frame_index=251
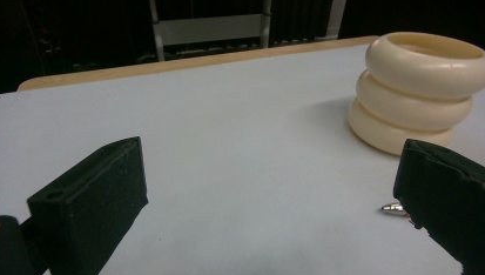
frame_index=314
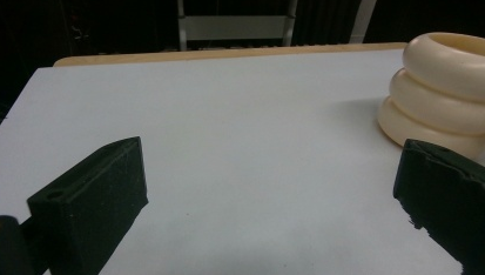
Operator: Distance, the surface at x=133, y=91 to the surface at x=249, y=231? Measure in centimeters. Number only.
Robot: 23.5
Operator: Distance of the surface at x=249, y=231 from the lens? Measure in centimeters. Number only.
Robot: 17.5
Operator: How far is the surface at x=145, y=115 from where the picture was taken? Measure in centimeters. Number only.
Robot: 27.6
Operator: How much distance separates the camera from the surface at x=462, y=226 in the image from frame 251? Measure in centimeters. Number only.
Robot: 6.3
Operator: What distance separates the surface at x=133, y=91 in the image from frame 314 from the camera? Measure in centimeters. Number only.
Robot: 31.8
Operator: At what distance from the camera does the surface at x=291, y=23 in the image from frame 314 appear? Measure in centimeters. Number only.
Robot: 174.7
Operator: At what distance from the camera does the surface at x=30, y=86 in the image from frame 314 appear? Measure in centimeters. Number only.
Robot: 31.2
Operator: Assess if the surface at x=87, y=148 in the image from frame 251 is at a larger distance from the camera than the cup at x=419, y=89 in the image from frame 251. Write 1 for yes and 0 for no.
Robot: 1
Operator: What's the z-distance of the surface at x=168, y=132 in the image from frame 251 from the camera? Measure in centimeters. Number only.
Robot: 28.0
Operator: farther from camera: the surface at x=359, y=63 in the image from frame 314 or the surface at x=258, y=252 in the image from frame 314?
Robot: surface at x=359, y=63 in the image from frame 314
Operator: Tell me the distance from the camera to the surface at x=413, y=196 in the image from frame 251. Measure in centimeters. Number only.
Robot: 7.7
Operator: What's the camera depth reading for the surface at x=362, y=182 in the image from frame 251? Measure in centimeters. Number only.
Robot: 22.6
